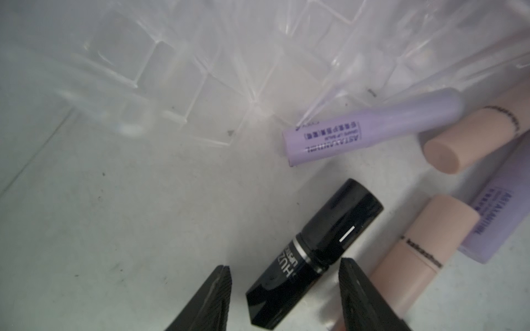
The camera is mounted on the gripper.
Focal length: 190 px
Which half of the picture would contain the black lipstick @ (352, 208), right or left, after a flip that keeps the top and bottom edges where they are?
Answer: left
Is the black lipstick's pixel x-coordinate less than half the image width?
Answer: no
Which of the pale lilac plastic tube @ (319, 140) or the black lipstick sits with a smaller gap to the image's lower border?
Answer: the black lipstick
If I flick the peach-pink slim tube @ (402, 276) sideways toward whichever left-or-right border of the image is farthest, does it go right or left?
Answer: left
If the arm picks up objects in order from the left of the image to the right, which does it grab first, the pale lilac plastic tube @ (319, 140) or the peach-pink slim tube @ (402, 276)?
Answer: the pale lilac plastic tube
